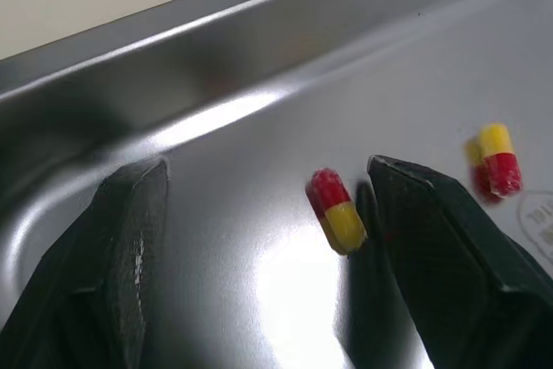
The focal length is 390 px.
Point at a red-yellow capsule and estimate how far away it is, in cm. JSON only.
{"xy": [495, 140], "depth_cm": 11.5}
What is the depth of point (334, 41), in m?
0.13
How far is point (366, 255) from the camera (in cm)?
9.9
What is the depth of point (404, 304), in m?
0.09
